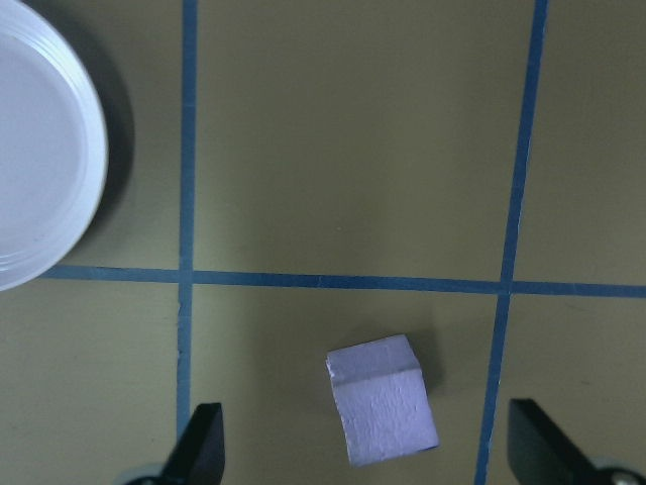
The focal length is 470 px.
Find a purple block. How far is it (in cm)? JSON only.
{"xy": [375, 376], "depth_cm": 29.9}
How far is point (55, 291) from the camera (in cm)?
33.1
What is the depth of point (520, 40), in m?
0.32
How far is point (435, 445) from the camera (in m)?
0.30
